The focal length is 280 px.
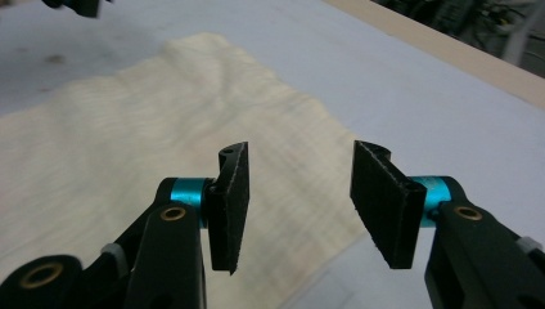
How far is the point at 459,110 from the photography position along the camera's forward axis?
0.266 m

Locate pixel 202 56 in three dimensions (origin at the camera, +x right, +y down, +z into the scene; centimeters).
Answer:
(-8.0, -11.3, 32.1)

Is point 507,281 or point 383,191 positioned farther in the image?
point 383,191

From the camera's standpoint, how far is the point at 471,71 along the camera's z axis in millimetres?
302

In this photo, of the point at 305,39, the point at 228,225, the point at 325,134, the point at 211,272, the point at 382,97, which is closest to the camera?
the point at 228,225

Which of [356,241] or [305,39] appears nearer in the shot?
[356,241]

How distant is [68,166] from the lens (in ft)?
0.754

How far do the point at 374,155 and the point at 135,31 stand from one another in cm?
37.2

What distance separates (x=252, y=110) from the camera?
26.7cm

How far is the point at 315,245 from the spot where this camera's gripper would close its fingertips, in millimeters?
97

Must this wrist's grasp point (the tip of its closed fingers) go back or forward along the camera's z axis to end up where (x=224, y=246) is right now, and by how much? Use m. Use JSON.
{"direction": "back", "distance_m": 0.037}

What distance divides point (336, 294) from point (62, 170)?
0.231 m

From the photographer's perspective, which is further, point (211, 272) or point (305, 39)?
point (305, 39)

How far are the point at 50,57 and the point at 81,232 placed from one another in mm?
243

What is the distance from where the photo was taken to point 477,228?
6.2cm

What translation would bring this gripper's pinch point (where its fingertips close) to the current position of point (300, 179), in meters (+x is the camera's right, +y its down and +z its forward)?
(0.013, 0.014, 0.108)

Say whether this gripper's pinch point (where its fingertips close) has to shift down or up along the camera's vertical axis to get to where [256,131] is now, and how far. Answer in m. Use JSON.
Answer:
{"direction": "up", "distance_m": 0.026}

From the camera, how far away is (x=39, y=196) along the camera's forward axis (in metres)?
0.214

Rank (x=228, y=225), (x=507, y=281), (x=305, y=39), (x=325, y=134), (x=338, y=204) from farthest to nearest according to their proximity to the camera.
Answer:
(x=305, y=39) > (x=325, y=134) > (x=338, y=204) > (x=228, y=225) > (x=507, y=281)

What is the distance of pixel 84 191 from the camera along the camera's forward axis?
0.216 metres

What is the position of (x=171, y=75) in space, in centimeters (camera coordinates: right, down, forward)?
(-10.8, -8.5, 30.0)

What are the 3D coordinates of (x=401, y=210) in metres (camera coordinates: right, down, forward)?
(0.034, 0.015, 0.072)

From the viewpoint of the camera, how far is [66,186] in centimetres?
21.9

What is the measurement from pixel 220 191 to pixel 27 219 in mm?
210

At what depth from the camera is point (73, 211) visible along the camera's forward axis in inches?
8.10

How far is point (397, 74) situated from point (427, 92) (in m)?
0.037

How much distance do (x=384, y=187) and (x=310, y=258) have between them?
0.119m
